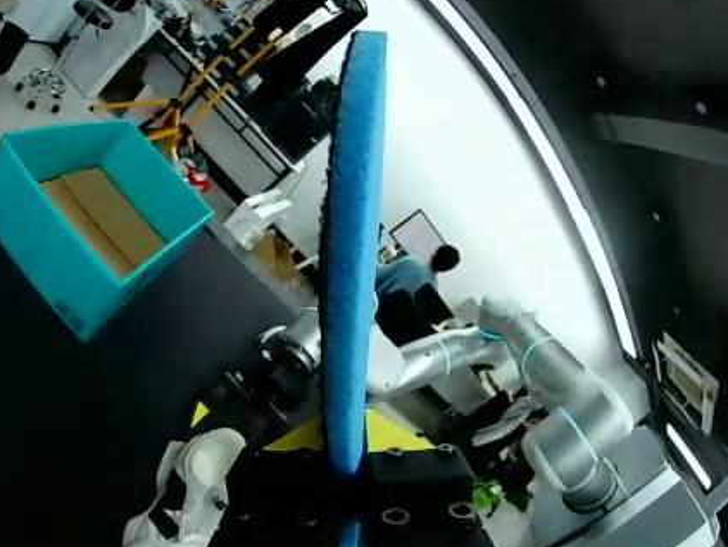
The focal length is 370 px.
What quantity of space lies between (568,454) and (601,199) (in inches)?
125.25

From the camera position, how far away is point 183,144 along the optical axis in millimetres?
2100

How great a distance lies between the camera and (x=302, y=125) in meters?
2.542

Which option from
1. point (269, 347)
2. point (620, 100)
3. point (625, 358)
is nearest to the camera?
point (269, 347)

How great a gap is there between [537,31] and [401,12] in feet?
3.852

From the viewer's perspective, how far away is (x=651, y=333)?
3.366m

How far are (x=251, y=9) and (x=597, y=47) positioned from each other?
2947mm

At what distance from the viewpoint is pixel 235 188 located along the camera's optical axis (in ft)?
10.157

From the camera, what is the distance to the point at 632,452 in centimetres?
54.3

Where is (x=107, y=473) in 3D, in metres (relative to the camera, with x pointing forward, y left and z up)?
(0.313, 0.310, -0.246)

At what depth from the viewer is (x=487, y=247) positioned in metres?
3.422

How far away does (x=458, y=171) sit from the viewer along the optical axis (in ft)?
10.311

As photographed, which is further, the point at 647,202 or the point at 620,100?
the point at 647,202

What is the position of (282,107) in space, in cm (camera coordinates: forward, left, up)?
(246.7, 60.2, 123.2)

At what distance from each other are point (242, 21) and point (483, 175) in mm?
2455

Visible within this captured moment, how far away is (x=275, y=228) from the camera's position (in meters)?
3.290

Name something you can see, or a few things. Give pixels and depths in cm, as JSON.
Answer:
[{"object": "insole", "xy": [352, 247], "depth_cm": 6.0}]

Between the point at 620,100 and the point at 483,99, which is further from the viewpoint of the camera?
the point at 483,99
